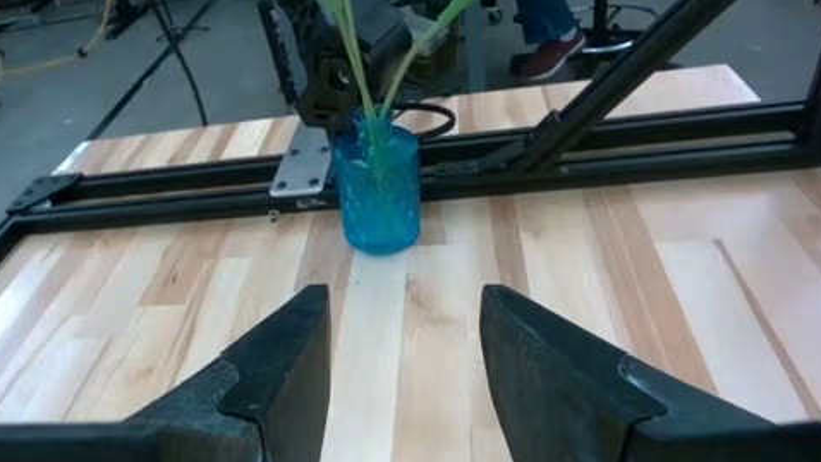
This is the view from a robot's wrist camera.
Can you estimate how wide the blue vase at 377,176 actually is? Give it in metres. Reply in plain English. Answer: A grasp on the blue vase at 377,176 requires a jaw opening of about 0.062 meters.
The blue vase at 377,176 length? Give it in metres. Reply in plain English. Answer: The estimated length of the blue vase at 377,176 is 0.103 meters.
